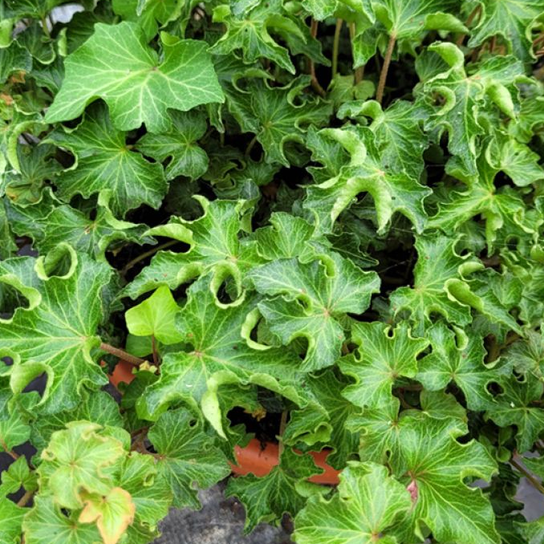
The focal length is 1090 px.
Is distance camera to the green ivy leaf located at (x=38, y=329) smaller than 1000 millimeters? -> yes
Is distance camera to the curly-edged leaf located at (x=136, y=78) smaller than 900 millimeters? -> yes
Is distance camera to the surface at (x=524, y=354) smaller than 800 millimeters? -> yes
